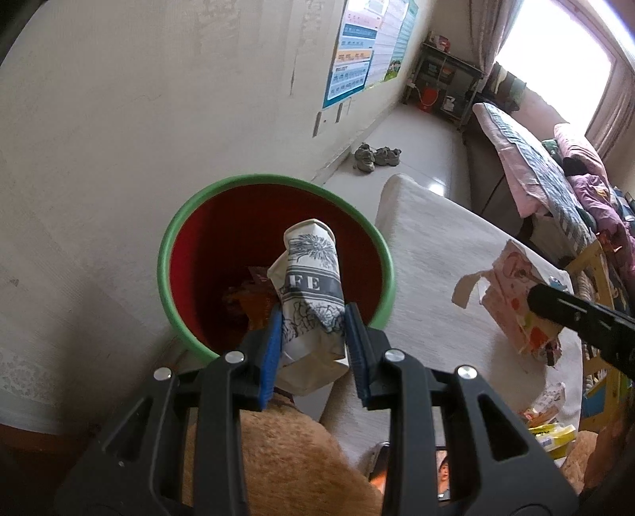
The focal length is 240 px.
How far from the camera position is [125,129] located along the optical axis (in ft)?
0.628

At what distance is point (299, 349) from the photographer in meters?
0.106

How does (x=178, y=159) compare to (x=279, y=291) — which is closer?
(x=279, y=291)

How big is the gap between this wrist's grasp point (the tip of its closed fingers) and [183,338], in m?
0.123

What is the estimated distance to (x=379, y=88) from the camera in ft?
3.591

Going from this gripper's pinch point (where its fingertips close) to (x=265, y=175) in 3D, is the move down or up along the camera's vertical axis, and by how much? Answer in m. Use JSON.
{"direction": "up", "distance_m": 0.129}

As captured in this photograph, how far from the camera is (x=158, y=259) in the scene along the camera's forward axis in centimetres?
20.5

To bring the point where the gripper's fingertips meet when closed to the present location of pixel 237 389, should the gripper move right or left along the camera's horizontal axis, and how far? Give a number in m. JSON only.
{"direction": "left", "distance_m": 0.025}

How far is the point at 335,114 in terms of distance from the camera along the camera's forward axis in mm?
767

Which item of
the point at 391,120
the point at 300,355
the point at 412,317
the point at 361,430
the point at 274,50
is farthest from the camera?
the point at 391,120

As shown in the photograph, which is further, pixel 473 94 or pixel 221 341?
pixel 473 94

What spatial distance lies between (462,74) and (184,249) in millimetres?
2898

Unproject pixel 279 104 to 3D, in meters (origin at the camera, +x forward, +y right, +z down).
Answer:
(0.452, -0.077, -0.311)

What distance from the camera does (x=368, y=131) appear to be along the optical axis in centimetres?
132.4

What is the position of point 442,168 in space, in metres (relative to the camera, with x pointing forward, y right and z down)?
(1.356, 0.810, -0.529)

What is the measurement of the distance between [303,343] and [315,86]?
2.083 feet

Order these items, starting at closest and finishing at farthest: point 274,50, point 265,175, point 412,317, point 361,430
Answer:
point 361,430, point 412,317, point 265,175, point 274,50

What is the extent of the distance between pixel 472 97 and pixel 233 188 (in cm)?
268.5

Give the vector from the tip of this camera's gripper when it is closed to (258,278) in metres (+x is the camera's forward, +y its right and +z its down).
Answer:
(0.293, -0.101, 0.014)

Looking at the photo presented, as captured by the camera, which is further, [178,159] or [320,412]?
[178,159]

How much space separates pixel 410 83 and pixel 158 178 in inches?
96.93

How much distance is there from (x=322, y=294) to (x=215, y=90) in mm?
342

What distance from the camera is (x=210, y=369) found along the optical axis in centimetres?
6.9

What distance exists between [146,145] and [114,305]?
25.4 centimetres

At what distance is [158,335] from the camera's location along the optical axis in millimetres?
435

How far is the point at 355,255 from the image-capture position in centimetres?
30.9

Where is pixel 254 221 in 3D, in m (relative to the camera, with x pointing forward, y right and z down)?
(0.338, -0.087, -0.042)
